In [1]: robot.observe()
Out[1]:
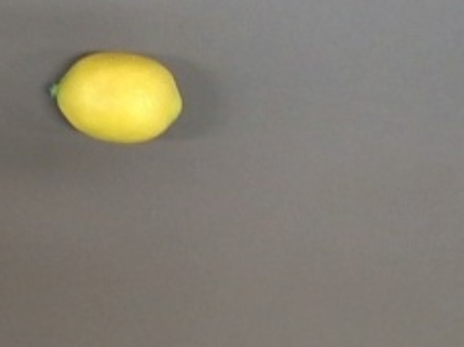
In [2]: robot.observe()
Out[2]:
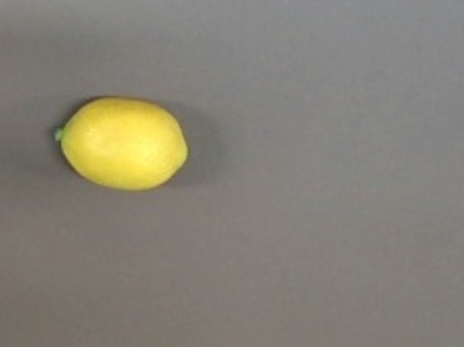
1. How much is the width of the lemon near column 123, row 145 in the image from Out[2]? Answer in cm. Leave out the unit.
6.3
